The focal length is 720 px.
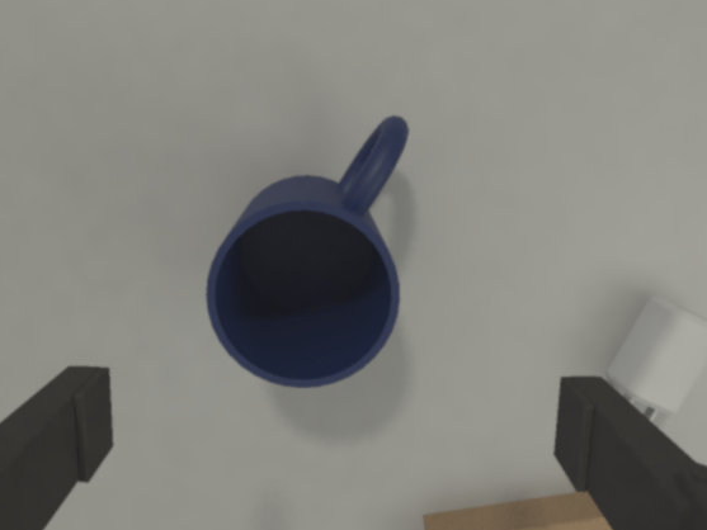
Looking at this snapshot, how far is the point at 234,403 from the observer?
0.343 metres

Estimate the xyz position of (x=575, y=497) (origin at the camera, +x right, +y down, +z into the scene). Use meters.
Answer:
(0.110, 0.115, 0.356)

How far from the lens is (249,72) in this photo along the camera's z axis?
0.310m

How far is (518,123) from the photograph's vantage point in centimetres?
32.0

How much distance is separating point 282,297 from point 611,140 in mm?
164

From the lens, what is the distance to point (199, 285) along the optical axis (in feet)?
1.080

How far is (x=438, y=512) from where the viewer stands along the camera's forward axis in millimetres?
359

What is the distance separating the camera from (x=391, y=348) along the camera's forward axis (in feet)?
1.117

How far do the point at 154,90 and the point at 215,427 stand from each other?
0.159 m

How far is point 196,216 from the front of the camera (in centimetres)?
32.2

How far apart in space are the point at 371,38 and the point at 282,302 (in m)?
0.123

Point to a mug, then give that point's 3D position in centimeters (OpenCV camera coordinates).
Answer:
(310,273), at (-2.0, 0.4, 32.6)

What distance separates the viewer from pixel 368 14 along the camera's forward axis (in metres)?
0.307

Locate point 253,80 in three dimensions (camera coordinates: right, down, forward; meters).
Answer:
(-0.044, -0.080, 0.310)
